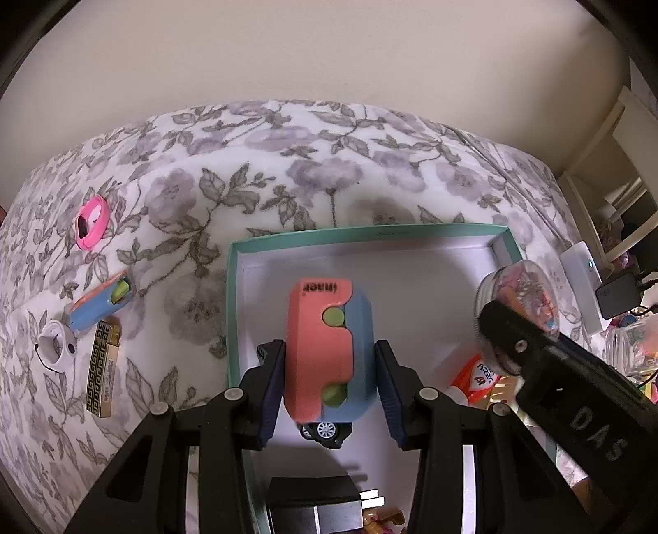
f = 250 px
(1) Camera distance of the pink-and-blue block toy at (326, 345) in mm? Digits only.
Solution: 110
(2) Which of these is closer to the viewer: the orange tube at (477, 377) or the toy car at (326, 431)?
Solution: toy car
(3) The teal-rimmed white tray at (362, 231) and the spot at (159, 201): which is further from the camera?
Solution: spot at (159, 201)
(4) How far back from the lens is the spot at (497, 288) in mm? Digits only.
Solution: 113
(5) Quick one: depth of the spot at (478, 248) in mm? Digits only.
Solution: 203
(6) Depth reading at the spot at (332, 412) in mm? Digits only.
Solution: 100
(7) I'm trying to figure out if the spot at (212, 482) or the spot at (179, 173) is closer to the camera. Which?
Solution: spot at (212, 482)
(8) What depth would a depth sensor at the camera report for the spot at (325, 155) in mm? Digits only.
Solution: 234
